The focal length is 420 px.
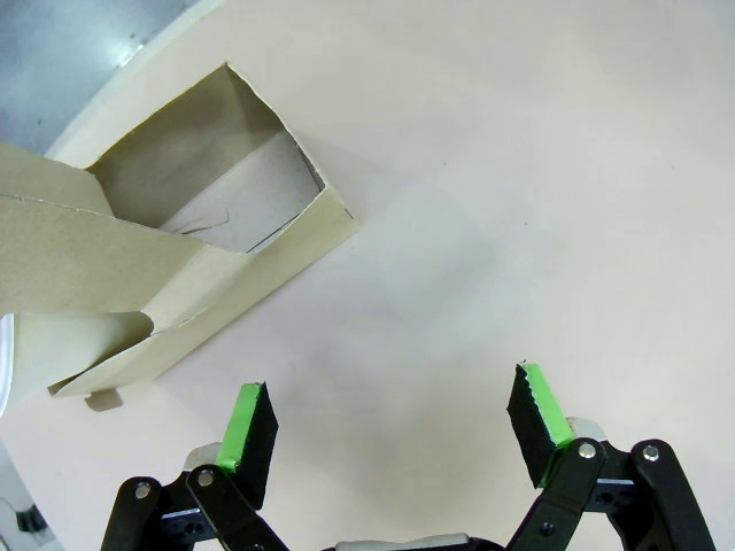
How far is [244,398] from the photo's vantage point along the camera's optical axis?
12.3 centimetres

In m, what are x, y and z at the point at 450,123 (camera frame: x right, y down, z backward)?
(0.051, -0.096, -0.238)

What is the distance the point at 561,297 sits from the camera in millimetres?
224

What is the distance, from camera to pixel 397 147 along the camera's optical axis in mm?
243

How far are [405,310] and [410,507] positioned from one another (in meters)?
0.12

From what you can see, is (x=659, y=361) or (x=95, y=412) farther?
(x=95, y=412)

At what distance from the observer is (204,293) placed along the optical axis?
0.544 feet

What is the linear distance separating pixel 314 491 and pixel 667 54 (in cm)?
39.5

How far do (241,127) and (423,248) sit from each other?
0.13 m

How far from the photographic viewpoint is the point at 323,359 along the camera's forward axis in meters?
0.24

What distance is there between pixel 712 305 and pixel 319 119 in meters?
0.29

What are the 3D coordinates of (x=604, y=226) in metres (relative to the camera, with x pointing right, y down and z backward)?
(0.143, -0.033, -0.222)

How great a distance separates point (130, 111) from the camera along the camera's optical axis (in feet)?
0.90

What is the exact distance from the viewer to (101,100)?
28.1 centimetres

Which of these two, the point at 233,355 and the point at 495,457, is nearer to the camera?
the point at 495,457

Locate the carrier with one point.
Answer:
(231, 288)

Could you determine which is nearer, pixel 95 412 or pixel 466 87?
pixel 466 87

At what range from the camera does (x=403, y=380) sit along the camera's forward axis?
0.770 feet
